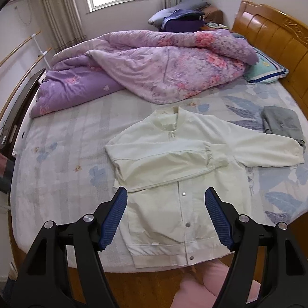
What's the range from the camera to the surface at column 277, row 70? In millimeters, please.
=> Approximately 642 millimeters.
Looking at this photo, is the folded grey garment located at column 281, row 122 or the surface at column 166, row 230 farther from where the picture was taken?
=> The folded grey garment located at column 281, row 122.
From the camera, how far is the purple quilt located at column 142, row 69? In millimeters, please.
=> Approximately 715 millimeters.
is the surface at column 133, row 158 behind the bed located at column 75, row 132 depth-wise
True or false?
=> False.
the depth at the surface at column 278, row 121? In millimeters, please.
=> Approximately 546 millimeters.
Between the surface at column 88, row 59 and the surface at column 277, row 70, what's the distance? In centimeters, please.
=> Approximately 141.3 centimeters.
